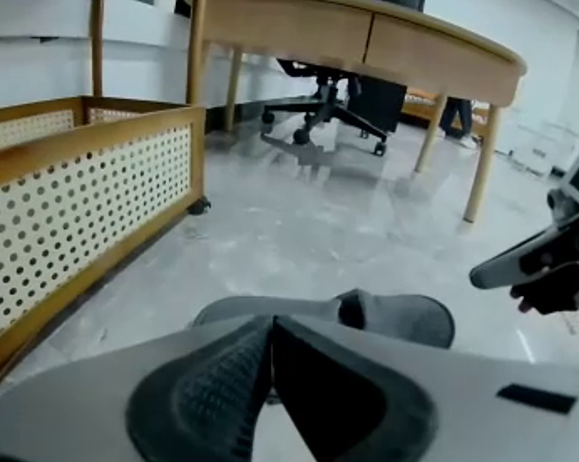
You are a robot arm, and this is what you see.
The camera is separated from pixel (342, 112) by 1.198 metres.
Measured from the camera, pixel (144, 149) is 0.246 metres away.
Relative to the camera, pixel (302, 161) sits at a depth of 0.825 metres.
